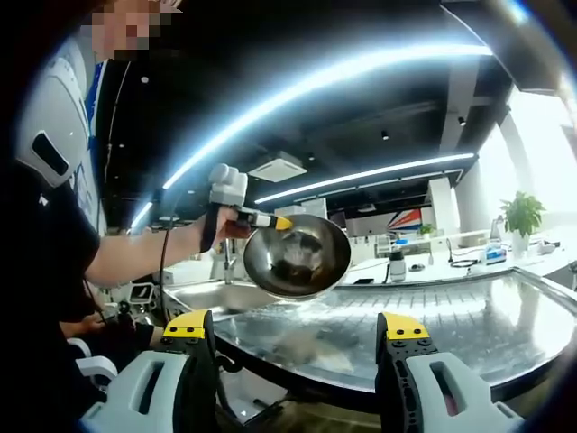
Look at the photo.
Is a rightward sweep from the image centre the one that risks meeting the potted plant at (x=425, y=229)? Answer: yes
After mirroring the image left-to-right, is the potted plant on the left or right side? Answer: left
